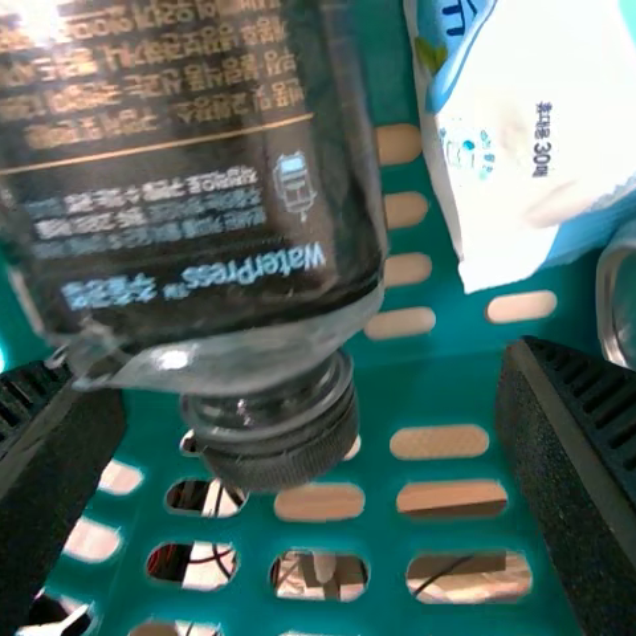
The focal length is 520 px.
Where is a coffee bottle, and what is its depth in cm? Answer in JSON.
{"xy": [175, 186], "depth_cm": 6.9}
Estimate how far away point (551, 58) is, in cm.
8.5
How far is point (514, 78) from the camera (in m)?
0.09
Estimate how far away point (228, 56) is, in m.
0.07
